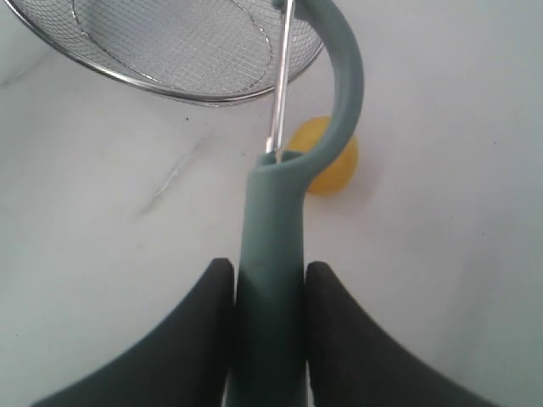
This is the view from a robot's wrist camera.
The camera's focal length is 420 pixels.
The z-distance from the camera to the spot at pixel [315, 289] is 0.101 meters.
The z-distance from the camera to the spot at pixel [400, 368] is 0.068 meters.
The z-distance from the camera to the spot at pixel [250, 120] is 0.381 meters.
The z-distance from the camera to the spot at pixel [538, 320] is 0.316 meters.
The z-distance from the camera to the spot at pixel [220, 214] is 0.341 meters.
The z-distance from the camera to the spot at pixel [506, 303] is 0.322 meters.
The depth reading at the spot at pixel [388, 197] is 0.355 meters.
